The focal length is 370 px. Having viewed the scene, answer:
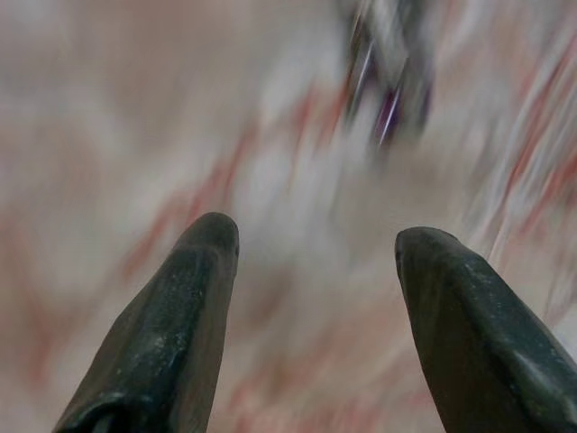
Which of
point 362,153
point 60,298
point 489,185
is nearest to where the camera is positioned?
point 60,298

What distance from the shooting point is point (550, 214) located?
1.252 feet

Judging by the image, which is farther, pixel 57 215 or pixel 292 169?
pixel 292 169

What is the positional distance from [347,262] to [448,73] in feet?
0.36

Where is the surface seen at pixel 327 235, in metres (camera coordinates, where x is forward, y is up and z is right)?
(0.172, -0.009, 0.017)

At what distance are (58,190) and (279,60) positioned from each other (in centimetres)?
8.1

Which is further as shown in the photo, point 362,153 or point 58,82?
point 362,153

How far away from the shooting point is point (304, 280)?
0.17 m

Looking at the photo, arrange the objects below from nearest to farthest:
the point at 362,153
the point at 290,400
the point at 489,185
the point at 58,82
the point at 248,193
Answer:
the point at 58,82 → the point at 248,193 → the point at 362,153 → the point at 290,400 → the point at 489,185

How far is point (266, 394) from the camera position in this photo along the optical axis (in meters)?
0.19

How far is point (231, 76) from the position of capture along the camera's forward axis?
4.64 inches

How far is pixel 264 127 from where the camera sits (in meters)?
0.13

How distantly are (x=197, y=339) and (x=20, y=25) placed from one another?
84 mm

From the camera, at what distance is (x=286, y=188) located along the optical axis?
0.15 metres

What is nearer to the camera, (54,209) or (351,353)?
(54,209)

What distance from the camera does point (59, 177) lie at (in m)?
0.10

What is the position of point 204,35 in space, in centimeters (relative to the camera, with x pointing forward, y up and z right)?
(10.8, 5.4, -2.6)

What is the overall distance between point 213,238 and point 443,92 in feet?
0.51

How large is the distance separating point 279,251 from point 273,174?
35 mm

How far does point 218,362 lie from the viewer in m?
0.08

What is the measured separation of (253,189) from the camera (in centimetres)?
13.9

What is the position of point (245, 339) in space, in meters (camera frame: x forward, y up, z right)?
(0.163, -0.055, -0.020)
